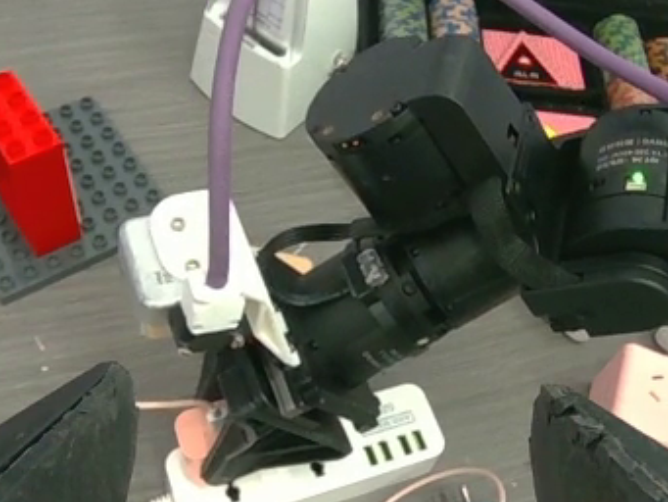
the spot at pixel column 261, row 122 depth estimate - 64.4 centimetres
camera proximity the spot at pixel column 539, row 295 vs the spot at pixel column 359, row 14 - The spot at pixel column 539, row 295
depth excess of the spot at pixel column 475, row 450 over the spot at pixel column 443, row 259 - 18.1 centimetres
